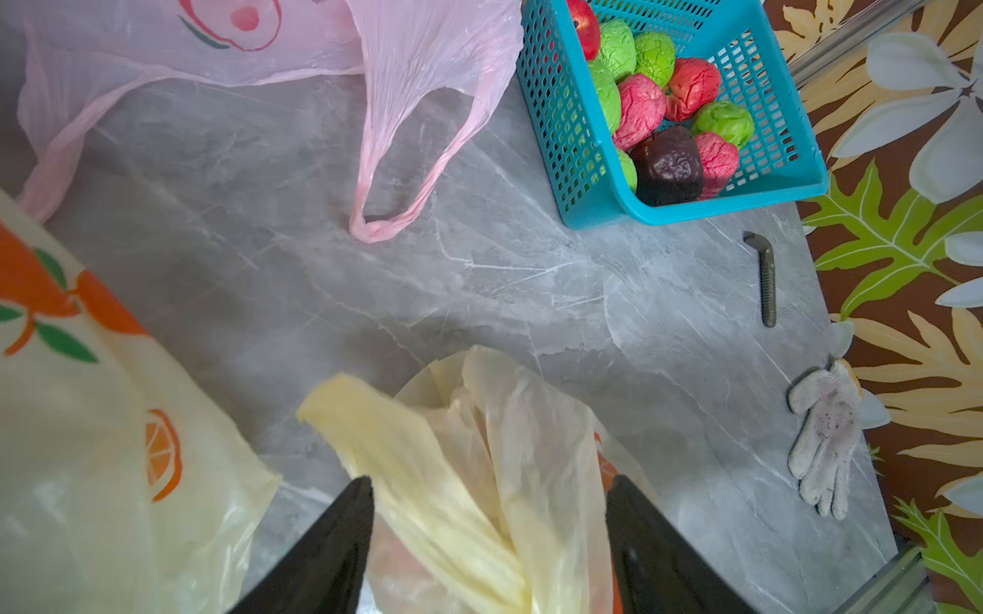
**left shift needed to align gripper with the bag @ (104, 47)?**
Yes.

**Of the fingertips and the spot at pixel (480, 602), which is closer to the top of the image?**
The fingertips.

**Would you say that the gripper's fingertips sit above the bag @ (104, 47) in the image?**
No.

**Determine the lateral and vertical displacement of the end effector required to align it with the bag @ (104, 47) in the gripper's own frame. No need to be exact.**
Left 9 inches and up 5 inches.

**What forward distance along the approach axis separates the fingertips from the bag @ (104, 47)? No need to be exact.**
8 inches.

